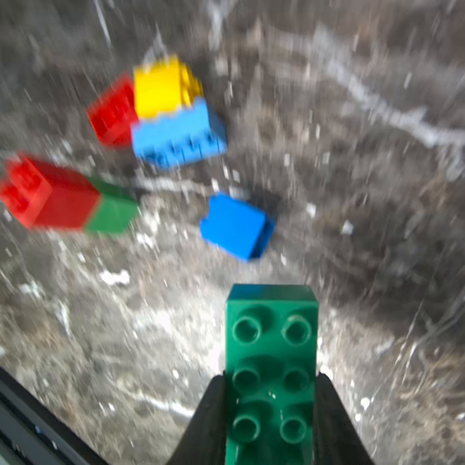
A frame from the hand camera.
Prompt: Reading this image like a line of Arabic text, which would you reach first, the blue brick at pixel (182, 138) or the long dark green lego brick at pixel (270, 314)?
Response: the long dark green lego brick

Prompt: Which way, left or right, should the view swing so the shot moves off the long dark green lego brick at pixel (270, 314) and onto the blue brick at pixel (182, 138)?
Response: left

Prompt: If detections are sorted by top-left-origin y in ascending order, which comes first, the long dark green lego brick at pixel (270, 314) or the blue brick at pixel (182, 138)?
Response: the blue brick

Prompt: If depth keying removed only the more distant of the yellow brick at pixel (167, 86) and the long dark green lego brick at pixel (270, 314), would the long dark green lego brick at pixel (270, 314) stay in the picture?
Response: yes

Prompt: If the two were slid sideways, each keeping its distance from the camera, until they overlapped in the picture, which of the yellow brick at pixel (167, 86) or the long dark green lego brick at pixel (270, 314) would be on top?
Response: the long dark green lego brick

